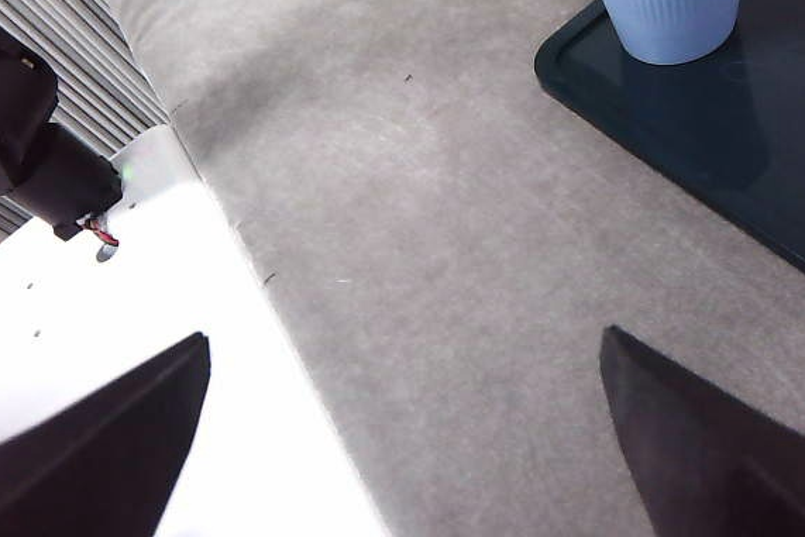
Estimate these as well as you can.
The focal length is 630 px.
Q: To push the tray at x=740, y=124 off the farther of the photo's left and right edges, which side of it do I poke, right or left?
A: right
Q: If the image were mirrored left to right before planning, on which side, right or left, would the tray at x=740, y=124 appear?
A: left
